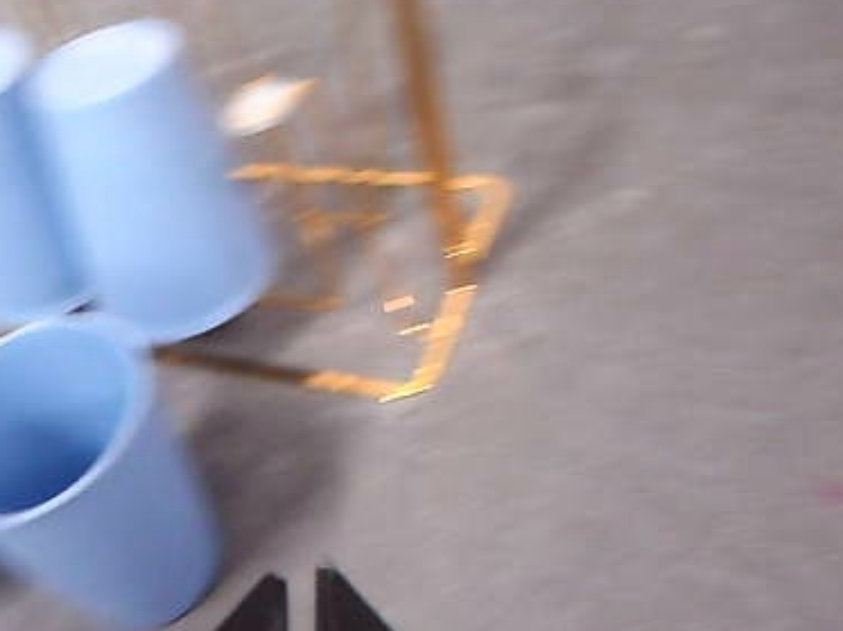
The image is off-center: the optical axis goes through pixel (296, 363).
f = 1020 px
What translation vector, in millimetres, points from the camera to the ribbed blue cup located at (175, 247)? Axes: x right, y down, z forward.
(-48, -46, 406)
